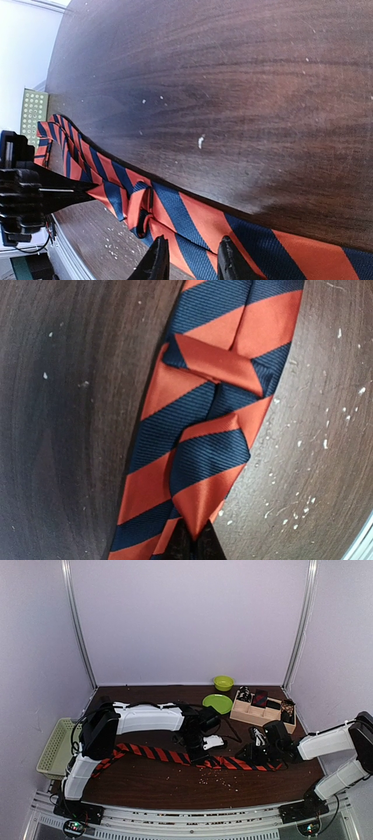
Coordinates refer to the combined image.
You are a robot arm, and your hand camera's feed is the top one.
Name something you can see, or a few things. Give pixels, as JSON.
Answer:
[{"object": "tie", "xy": [198, 219]}]

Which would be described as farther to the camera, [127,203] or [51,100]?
[51,100]

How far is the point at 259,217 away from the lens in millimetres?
93

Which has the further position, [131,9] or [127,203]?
[131,9]

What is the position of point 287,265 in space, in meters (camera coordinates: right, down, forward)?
(0.049, 0.063, 0.076)

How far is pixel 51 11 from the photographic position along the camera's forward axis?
1.811 ft

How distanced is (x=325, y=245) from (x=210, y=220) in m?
0.07

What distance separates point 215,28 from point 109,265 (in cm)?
27.6

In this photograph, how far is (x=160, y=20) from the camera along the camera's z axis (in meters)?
0.15

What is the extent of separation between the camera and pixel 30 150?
0.16 metres

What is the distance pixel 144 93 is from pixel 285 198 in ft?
0.42

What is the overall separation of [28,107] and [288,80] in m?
0.62

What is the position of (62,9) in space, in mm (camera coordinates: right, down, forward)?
(-519, -527, 567)

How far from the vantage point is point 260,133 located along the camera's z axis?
0.10 m

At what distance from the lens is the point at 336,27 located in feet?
0.22

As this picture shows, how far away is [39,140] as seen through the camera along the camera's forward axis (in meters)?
0.42

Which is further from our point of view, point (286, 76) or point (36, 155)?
point (36, 155)

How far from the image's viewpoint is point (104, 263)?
8.42 inches
